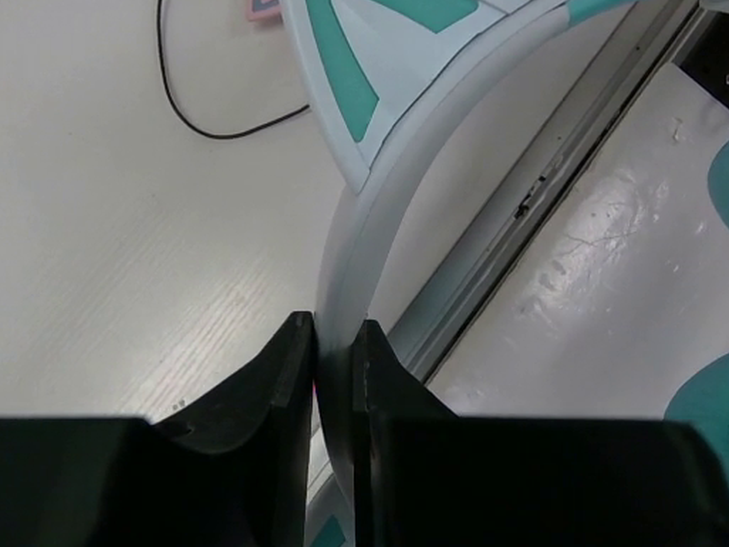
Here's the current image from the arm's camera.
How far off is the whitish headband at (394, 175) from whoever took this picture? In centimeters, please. 11.7
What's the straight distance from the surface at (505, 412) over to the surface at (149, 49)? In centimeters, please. 35.5
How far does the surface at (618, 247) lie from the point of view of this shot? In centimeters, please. 40.3
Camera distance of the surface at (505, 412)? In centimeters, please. 38.9
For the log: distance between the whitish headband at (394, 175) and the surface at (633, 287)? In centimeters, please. 34.2
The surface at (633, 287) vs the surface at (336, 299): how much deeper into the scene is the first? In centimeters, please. 27.5
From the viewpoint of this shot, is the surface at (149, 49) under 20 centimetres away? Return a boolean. False
